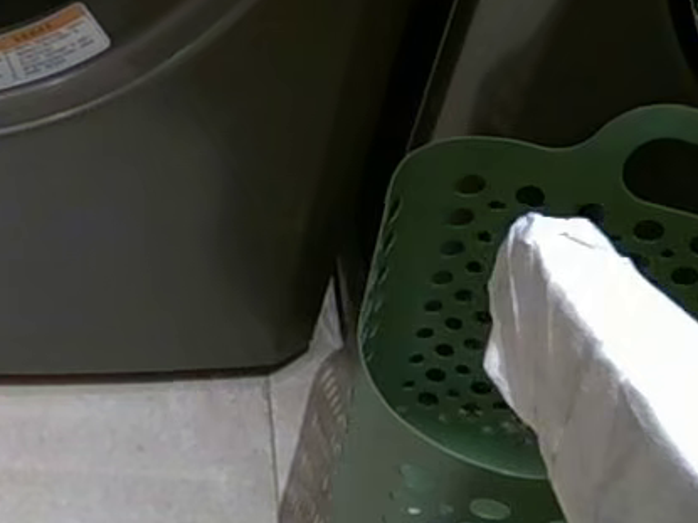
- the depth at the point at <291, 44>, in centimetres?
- 73.2 centimetres
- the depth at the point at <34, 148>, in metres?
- 0.746 metres
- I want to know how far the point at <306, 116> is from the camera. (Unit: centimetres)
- 78.3 centimetres
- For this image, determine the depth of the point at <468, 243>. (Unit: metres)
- 0.847 metres
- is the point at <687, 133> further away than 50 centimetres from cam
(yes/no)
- yes
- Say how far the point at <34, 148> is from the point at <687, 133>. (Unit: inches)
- 16.7 inches
